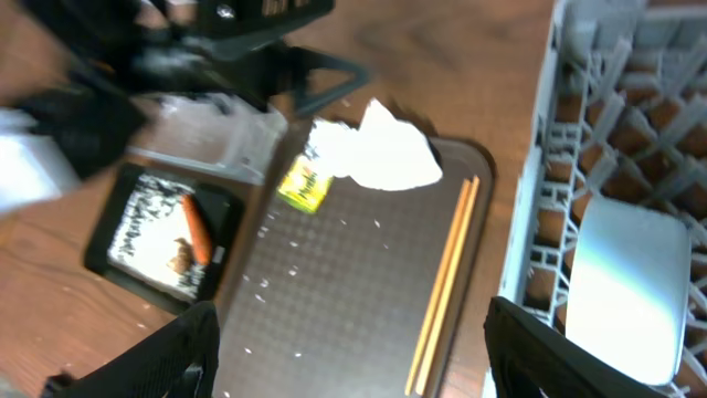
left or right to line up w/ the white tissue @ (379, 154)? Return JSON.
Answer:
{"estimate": "right"}
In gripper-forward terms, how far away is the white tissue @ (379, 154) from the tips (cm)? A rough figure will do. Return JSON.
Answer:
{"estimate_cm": 35}
